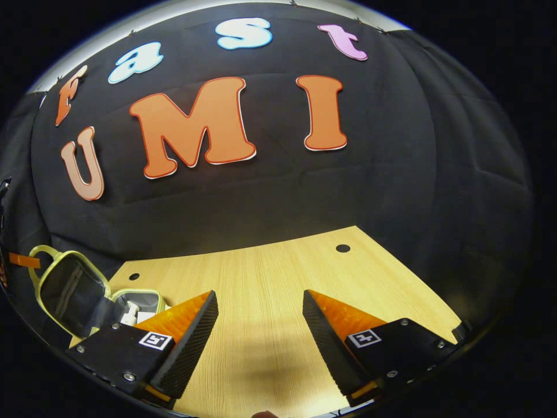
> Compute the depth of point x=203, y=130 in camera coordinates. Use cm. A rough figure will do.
46
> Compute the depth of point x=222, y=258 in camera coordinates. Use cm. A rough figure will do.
66
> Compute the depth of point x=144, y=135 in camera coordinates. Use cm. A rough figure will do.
41
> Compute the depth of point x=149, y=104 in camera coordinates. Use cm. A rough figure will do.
37
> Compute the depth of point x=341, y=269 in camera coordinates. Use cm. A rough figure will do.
54
